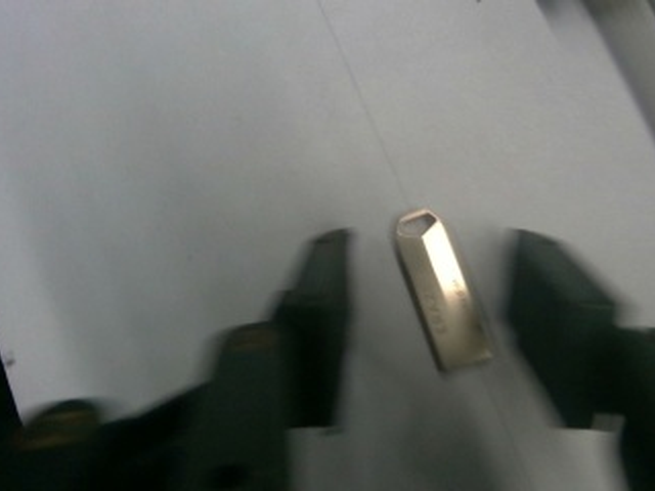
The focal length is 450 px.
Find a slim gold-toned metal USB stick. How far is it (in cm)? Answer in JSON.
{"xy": [445, 287], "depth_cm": 10.8}
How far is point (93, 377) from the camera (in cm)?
11.0
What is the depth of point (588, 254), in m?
0.110
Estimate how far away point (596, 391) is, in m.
0.070
